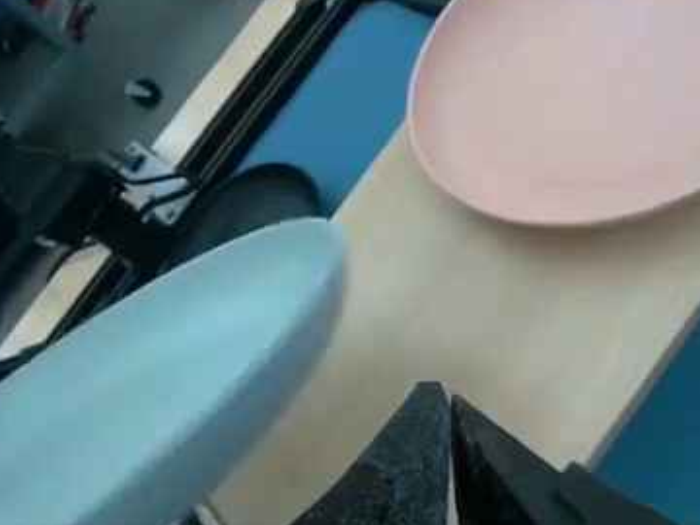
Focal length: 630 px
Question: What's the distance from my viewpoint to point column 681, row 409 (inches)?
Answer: 13.9 inches

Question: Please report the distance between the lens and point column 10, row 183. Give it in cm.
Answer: 58.3 centimeters

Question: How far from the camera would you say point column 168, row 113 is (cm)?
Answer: 260.8 centimeters

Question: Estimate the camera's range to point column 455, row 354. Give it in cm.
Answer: 28.1 centimeters

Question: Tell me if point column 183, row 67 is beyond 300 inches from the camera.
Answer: No

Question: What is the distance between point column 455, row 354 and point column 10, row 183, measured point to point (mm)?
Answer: 478 millimeters

